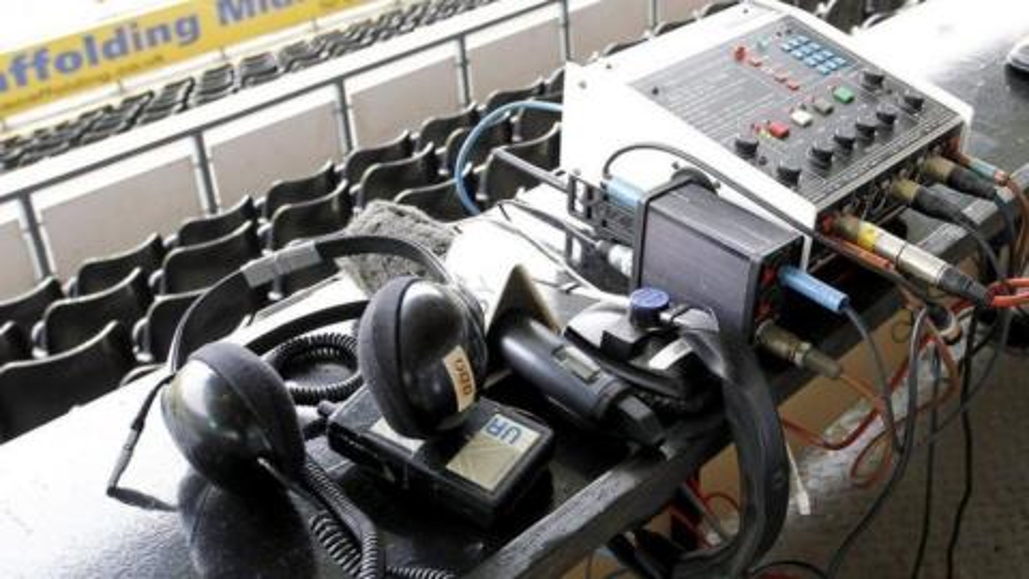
I'd like to know the width of the black ear cup at pixel 421,354. Give it in cm. Round it. -> 8
The cable connector at pixel 910,258 length? Give it in cm. Round it. -> 12
how far away is the black ear cup at pixel 421,354 from the headphone headband at pixel 275,269
Give it in cm. Round it. -> 21
Give me the depth of the cable connector at pixel 910,258. Give it in cm. Round it. -> 106
